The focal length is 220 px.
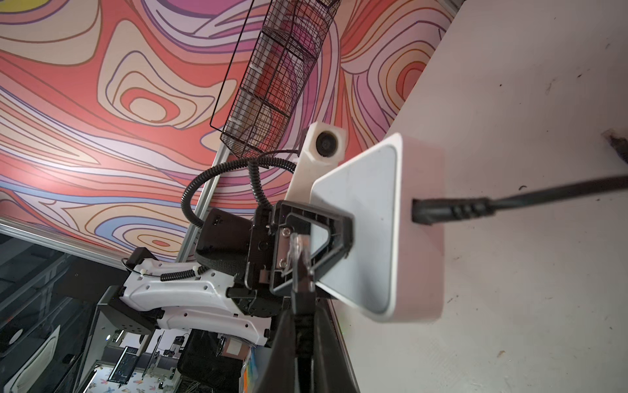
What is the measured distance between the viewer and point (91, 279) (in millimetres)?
731

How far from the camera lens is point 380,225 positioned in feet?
0.29

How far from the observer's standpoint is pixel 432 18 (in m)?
0.57

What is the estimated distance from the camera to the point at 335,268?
119 mm

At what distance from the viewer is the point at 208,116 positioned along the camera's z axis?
58.0 centimetres

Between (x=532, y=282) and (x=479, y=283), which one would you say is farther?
(x=479, y=283)

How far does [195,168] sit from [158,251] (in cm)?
30.0

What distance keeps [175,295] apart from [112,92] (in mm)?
511

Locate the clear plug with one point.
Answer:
(298, 251)

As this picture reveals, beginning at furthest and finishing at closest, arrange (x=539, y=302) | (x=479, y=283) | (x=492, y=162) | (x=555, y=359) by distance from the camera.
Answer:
1. (x=492, y=162)
2. (x=479, y=283)
3. (x=539, y=302)
4. (x=555, y=359)

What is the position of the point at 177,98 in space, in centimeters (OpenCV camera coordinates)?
(-31.3, -23.2, 55.7)

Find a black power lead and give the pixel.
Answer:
(451,211)

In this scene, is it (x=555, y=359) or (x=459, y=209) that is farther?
(x=555, y=359)

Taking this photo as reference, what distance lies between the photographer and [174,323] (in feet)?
1.18

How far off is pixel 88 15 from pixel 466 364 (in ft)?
2.90

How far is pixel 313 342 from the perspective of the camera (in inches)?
3.20

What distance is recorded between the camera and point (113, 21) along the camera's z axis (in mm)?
486

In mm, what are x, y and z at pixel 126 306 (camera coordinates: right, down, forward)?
(-255, 150, 320)

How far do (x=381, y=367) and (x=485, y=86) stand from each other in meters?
0.47
